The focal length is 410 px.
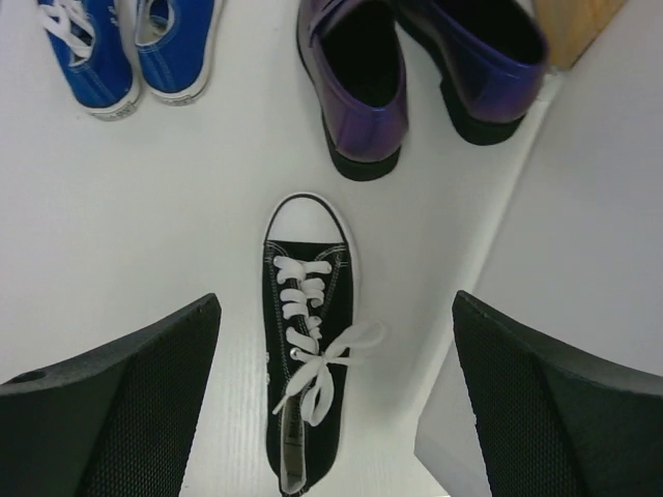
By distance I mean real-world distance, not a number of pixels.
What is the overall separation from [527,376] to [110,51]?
467 millimetres

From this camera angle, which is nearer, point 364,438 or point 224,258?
point 364,438

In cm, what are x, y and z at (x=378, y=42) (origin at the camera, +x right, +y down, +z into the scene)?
(3.8, -19.0, 37.0)

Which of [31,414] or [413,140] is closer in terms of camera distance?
[31,414]

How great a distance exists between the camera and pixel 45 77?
0.447 meters

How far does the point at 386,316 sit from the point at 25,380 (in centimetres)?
33.5

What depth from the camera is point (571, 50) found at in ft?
1.342

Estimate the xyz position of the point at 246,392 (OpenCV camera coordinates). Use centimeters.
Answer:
(-8.3, 13.1, 37.1)

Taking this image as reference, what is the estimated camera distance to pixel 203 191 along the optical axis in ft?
1.371

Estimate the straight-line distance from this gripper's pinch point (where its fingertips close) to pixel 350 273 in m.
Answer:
0.220

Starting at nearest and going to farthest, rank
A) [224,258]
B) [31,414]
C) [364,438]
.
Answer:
1. [31,414]
2. [364,438]
3. [224,258]

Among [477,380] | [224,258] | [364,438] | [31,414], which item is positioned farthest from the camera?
[224,258]

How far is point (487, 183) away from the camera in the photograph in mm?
425

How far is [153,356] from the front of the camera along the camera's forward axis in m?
0.097

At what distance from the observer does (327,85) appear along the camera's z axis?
35.7 centimetres

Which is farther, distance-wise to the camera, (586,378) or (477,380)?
(477,380)

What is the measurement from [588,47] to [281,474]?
45.4 centimetres

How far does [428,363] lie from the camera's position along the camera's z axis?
14.94 inches

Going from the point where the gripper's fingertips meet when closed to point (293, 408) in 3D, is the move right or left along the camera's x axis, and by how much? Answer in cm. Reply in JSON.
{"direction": "left", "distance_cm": 3.1}

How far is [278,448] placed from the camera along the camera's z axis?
305 millimetres

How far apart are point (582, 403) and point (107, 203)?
17.66 inches

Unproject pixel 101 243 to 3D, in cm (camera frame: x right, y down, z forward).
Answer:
(-23.6, -0.6, 40.3)

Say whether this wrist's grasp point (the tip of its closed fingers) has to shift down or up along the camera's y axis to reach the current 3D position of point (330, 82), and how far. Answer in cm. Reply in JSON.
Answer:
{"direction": "up", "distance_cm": 16.5}

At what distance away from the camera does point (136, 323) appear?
38.4 centimetres

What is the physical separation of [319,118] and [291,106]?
0.113 ft

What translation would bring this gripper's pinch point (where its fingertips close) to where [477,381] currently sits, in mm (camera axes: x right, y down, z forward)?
(44, 21, -27)

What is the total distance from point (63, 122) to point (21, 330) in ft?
0.726
